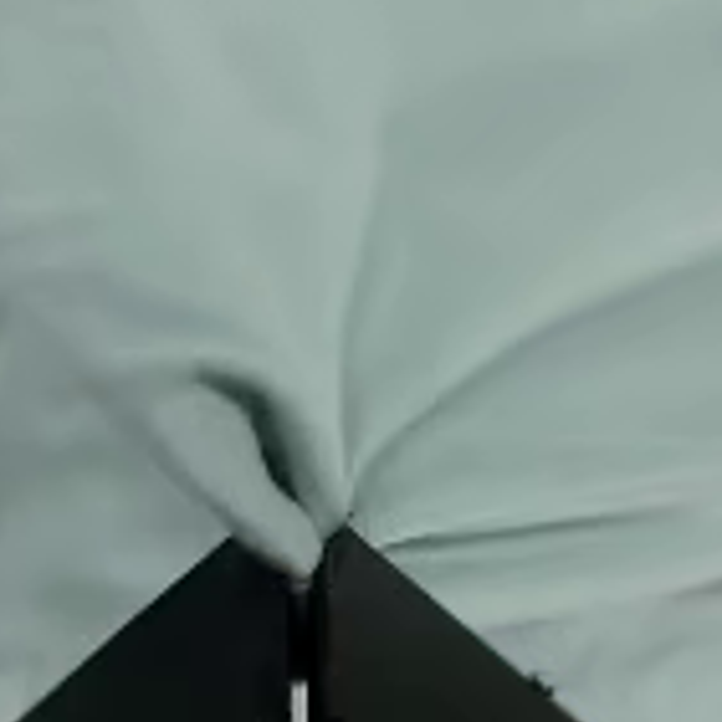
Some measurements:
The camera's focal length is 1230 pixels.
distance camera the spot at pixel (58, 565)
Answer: Looking through the camera, the spot at pixel (58, 565) is about 266 millimeters away.
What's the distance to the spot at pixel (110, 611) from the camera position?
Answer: The distance from the camera to the spot at pixel (110, 611) comes out to 270 millimeters.
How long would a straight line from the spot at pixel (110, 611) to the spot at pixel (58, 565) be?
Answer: The spot at pixel (110, 611) and the spot at pixel (58, 565) are 16 millimeters apart.
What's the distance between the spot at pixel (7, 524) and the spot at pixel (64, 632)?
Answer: A string stretched from the spot at pixel (7, 524) to the spot at pixel (64, 632) would measure 28 millimeters.
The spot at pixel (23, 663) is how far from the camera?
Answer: The depth at the spot at pixel (23, 663) is 270 millimeters.
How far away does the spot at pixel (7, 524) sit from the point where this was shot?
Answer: From the look of it, the spot at pixel (7, 524) is 262 millimeters from the camera.
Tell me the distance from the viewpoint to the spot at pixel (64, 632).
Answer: The distance from the camera to the spot at pixel (64, 632) is 270 millimeters.
